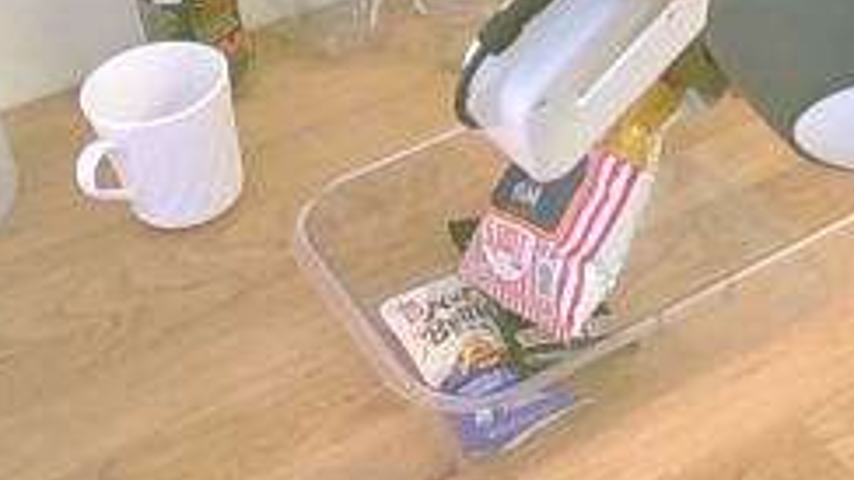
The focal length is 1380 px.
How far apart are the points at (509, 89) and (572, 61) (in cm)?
2.4
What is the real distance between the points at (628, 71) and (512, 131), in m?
0.06
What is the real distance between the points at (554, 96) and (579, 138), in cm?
4.4
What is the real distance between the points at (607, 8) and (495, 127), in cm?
6.3
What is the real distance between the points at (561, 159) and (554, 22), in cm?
6.6
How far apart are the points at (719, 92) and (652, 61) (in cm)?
10.6
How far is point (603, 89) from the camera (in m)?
0.51
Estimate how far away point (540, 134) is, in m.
0.50
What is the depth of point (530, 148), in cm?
50.1
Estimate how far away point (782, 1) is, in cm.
31.9
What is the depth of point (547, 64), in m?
0.48
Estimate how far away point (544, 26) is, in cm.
47.9
